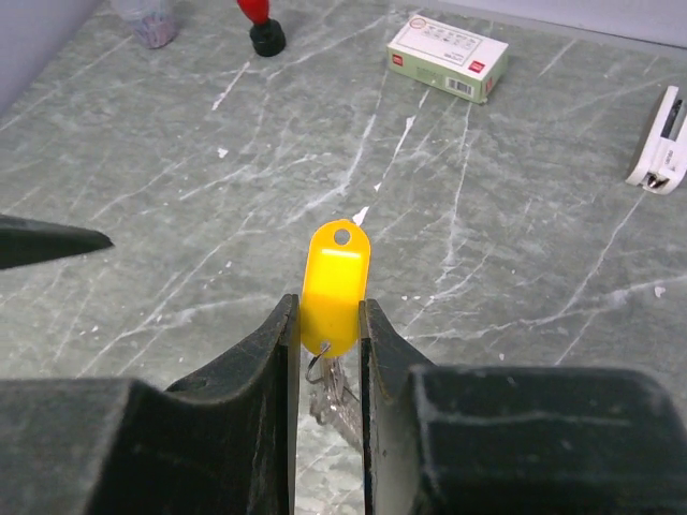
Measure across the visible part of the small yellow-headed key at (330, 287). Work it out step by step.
True size ≈ 2.1 cm
Edges: (304, 284), (364, 292)
Size in the image = √((364 - 304)² + (292 - 284)²) = 61 px
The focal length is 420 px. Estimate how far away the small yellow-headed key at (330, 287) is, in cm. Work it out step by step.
Distance = focal length · true size / size in the image = 420 · 2.1 / 61 = 14.5 cm
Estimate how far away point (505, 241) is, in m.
0.38
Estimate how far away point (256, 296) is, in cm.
39.4
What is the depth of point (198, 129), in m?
0.48
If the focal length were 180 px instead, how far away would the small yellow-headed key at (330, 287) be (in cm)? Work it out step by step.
Distance = focal length · true size / size in the image = 180 · 2.1 / 61 = 6.2 cm
